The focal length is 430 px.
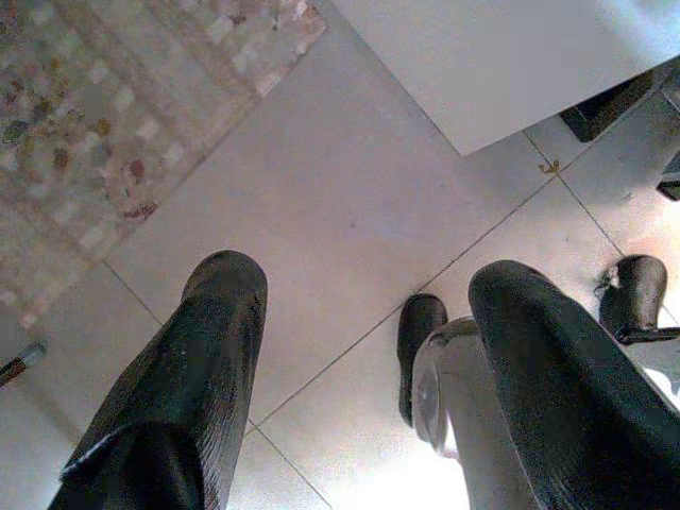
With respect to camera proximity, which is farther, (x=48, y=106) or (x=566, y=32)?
(x=48, y=106)

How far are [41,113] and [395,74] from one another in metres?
0.52

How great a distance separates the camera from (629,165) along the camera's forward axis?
0.59 meters

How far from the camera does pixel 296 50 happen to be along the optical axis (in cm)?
60.8

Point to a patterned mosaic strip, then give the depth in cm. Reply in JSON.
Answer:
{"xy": [118, 118], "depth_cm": 62.9}

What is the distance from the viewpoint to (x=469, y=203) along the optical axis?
608mm

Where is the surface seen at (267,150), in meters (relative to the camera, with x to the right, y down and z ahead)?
(-0.110, -0.149, 0.621)

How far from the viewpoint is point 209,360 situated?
0.06m

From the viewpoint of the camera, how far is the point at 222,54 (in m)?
0.61

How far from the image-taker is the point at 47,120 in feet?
2.08

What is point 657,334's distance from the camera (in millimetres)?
510

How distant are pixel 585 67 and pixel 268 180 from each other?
17.58 inches

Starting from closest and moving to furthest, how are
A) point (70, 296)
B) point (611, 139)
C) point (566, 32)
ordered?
point (566, 32), point (611, 139), point (70, 296)

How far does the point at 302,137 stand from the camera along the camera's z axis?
0.62 meters

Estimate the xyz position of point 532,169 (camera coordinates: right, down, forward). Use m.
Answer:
(0.262, -0.117, 0.599)

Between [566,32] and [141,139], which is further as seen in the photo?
[141,139]

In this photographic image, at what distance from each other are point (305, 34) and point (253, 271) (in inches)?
23.56

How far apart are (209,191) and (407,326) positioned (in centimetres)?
34.4
